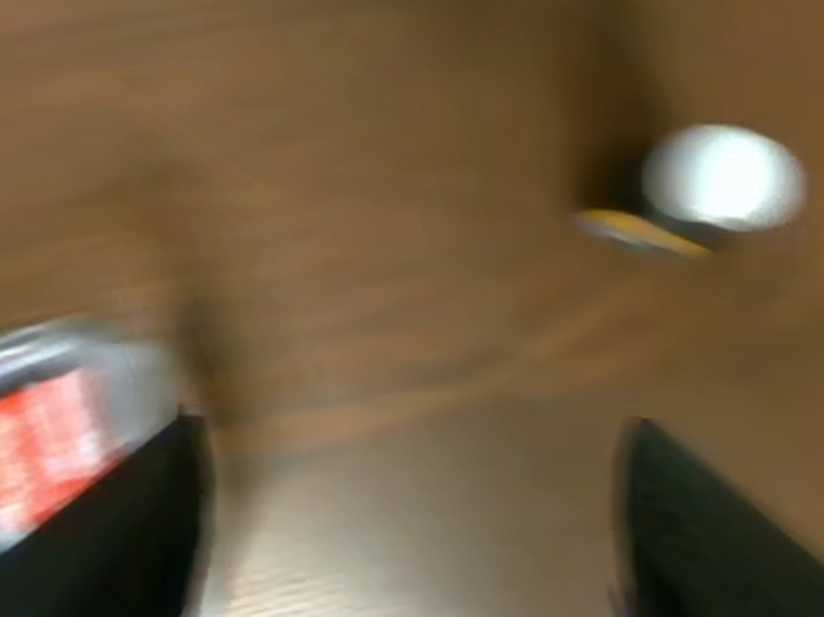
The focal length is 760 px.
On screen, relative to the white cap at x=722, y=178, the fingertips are lower.
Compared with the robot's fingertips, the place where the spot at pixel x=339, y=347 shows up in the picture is higher.
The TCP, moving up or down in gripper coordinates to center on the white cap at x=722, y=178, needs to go 2.2 cm down.
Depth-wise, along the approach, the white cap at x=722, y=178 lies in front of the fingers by 14.9 cm.
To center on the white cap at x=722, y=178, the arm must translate right.
